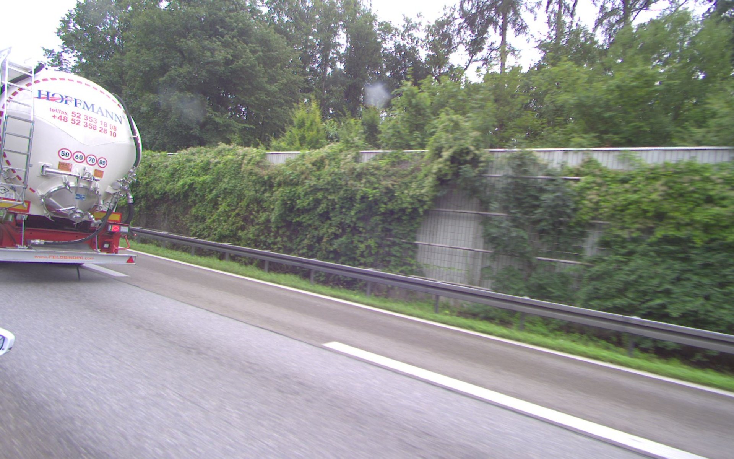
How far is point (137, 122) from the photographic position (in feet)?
22.6

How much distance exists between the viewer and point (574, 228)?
936 cm

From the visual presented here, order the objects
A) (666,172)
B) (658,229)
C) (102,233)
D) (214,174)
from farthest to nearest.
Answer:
(214,174)
(658,229)
(666,172)
(102,233)

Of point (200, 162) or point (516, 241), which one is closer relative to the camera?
point (516, 241)

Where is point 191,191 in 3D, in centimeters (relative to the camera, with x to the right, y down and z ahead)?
(-772, -202, 1644)

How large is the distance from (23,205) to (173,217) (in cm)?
1227

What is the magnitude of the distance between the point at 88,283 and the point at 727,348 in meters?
11.5

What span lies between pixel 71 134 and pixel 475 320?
330 inches

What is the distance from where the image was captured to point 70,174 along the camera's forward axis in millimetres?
5988

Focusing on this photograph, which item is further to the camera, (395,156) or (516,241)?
(395,156)

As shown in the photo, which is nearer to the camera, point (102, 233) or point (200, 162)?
point (102, 233)

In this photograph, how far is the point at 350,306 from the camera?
875 centimetres

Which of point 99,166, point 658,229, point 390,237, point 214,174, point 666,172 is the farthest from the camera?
point 214,174

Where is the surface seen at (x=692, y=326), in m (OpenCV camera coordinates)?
(6.77, 1.74, 7.88)

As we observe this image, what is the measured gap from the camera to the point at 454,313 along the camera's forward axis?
33.1 feet

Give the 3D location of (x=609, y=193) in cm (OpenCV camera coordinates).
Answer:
(561, -104, 879)

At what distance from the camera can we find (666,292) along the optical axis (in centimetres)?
819

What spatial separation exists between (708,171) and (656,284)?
2.47m

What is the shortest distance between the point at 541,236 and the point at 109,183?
9570mm

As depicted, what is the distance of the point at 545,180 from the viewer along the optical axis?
993cm

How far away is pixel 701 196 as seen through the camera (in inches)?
308

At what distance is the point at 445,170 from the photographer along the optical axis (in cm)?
1009

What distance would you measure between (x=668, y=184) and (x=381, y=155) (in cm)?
760
